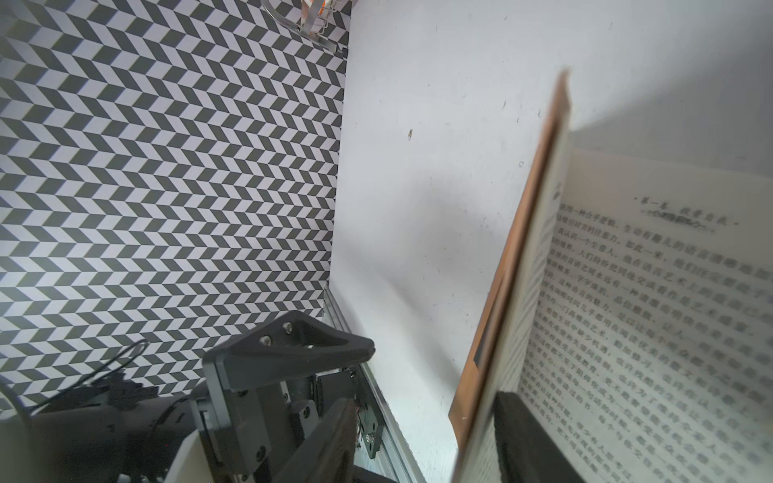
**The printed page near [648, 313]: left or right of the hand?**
right

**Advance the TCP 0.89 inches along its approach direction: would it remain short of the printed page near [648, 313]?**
yep

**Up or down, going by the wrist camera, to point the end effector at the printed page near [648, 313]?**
up

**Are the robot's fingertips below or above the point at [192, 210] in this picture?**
below

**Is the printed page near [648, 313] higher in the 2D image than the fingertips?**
yep

